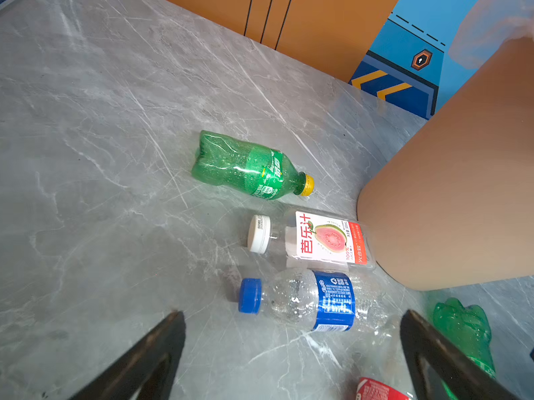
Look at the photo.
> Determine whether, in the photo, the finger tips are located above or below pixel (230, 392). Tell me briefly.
In the photo, the finger tips are above pixel (230, 392).
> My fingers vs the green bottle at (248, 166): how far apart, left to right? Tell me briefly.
Estimate: 4.9 centimeters to the left.
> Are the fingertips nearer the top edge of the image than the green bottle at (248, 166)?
No.
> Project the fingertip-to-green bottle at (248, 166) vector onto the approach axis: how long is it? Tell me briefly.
Close to 18.7 centimeters.
